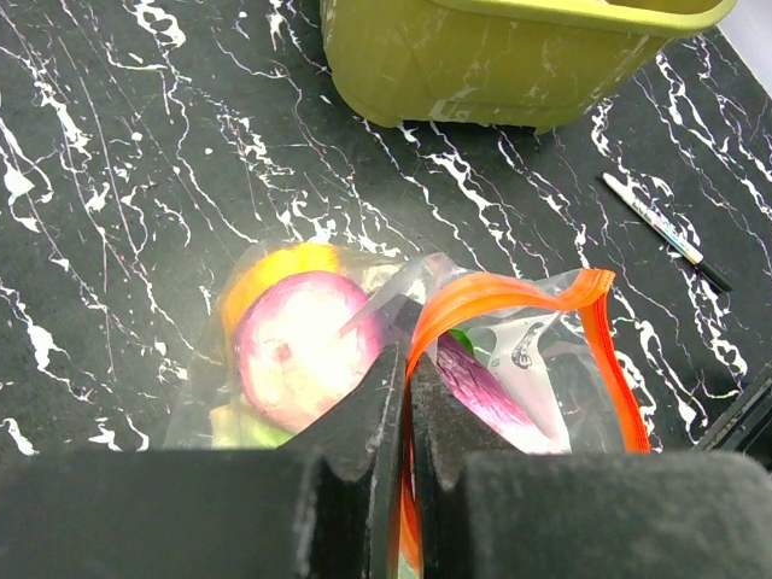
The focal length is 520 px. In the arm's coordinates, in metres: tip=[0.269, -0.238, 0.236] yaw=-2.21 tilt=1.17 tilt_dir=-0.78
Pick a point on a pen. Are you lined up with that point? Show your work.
Pen: pixel (624, 192)
Going straight down, the gripper lands at: (308, 406)
Offset right in the image ≈ 0.273 m
Offset up in the image ≈ 0.199 m
Image right, in the arm's axes = (cos(yaw), sin(yaw)) = (cos(-2.21), sin(-2.21)) = (-0.597, -0.803)
Image up, in the arm's axes = (-sin(yaw), cos(yaw)) = (0.803, -0.597)
Move = offset right × image right + offset up × image up = 0.273 × (-0.597, -0.803) + 0.199 × (0.803, -0.597) = (-0.003, -0.338) m
Target = tip + move = (0.269, -0.238) + (-0.003, -0.338) = (0.266, -0.576) m
Distance to move = √((-0.003)² + (-0.338)²) = 0.338 m
Lined up (within 0.02 m)? 0.338 ≥ 0.02, so no
